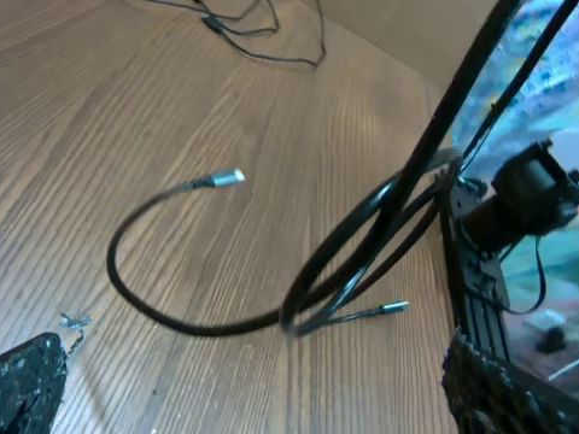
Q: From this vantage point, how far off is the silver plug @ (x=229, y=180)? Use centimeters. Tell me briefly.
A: Somewhere near 43.9 cm.
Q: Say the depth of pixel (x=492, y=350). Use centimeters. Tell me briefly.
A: 45.0 cm or so.
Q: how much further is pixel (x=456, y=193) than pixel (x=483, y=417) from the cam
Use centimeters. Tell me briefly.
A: Looks like 53.0 cm.
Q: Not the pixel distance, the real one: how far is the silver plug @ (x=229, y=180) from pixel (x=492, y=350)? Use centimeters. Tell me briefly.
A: Around 34.9 cm.
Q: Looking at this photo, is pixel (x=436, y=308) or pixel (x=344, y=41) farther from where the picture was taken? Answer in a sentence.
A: That's pixel (x=344, y=41).
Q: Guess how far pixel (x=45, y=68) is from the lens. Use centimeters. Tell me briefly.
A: About 40.8 cm from the camera.
